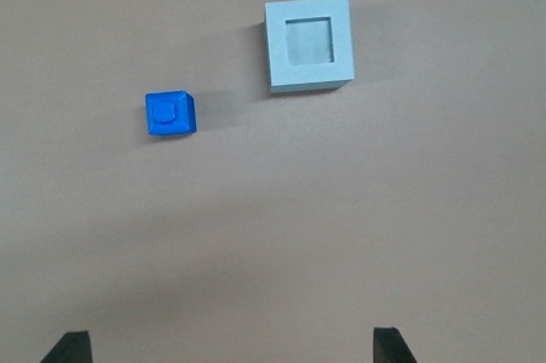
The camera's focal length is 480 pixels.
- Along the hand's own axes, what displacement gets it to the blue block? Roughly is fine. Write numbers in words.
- left: ten centimetres, up: six centimetres, forward: thirty-seven centimetres
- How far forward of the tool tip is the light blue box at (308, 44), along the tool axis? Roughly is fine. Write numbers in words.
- thirty-eight centimetres
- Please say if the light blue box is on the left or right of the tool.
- right
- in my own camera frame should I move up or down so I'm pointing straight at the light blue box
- up
